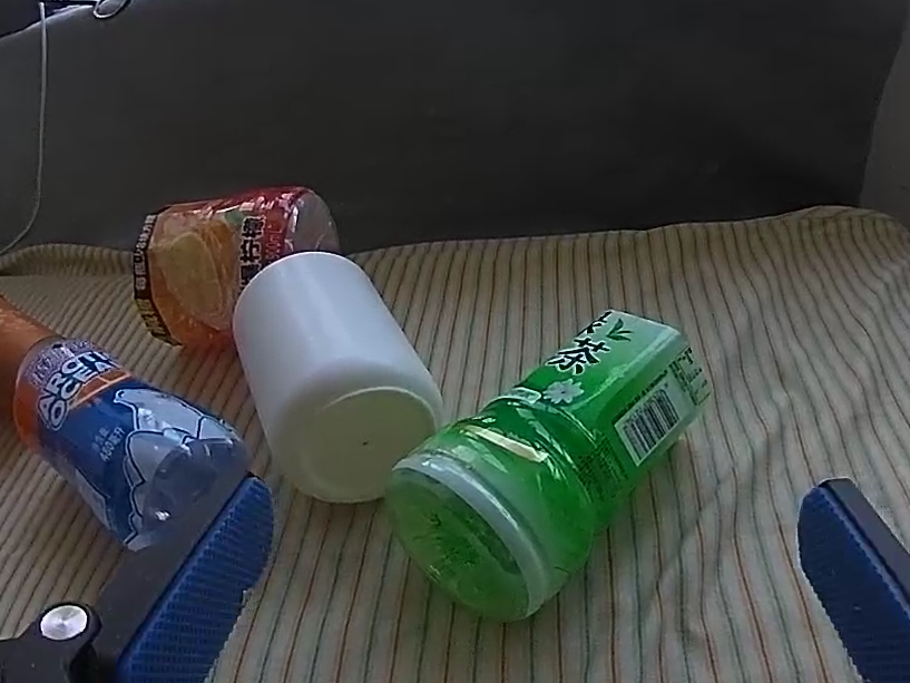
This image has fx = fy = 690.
More than 3 in wide: is that true of the green bottle located at (549, 458)?
nope
Given the green bottle located at (549, 458) and the orange jar located at (226, 269), return the one closer to the camera.
the green bottle
Of the white jar located at (332, 391) and the grey backrest, which is a longer way from the camera?
the grey backrest
Give me the range from the camera to the orange-blue bottle located at (126, 436). In inches, please.
~8.4 in
